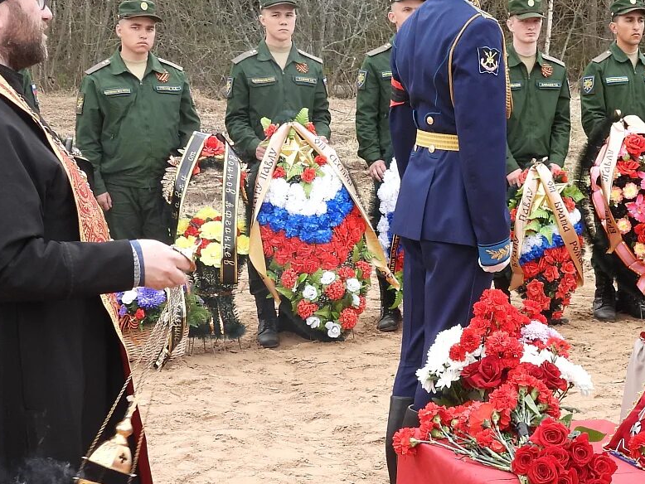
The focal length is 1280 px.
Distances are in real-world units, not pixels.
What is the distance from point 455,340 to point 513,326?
0.19 meters

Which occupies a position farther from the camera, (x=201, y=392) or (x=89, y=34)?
(x=89, y=34)

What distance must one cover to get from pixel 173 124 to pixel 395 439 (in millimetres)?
4655

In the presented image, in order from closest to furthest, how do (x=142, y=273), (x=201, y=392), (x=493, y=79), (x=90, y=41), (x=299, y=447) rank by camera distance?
(x=142, y=273) < (x=493, y=79) < (x=299, y=447) < (x=201, y=392) < (x=90, y=41)

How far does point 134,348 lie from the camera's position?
669 cm

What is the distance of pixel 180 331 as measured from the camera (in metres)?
7.62

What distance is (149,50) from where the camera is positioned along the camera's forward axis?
28.0 feet

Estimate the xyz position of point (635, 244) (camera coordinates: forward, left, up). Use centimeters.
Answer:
(810, -201, -1)

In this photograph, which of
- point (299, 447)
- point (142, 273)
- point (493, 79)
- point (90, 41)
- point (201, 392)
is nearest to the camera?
point (142, 273)

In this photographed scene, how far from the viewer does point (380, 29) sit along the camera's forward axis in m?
21.9

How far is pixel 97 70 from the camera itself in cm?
811

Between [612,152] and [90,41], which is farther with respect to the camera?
[90,41]

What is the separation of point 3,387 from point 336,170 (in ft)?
16.6

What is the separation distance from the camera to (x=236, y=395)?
278 inches

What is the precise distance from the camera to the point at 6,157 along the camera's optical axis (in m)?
2.92

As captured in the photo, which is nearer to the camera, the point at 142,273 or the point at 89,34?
the point at 142,273

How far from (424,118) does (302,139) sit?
10.3ft

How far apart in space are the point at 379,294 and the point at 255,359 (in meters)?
1.88

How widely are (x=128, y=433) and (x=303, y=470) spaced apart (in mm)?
2702

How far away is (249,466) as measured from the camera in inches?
229

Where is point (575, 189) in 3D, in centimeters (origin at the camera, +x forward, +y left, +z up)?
(808, -161, 34)

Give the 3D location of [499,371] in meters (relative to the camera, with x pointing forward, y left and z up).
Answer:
(3.89, -0.54, -0.40)

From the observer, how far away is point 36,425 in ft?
10.0
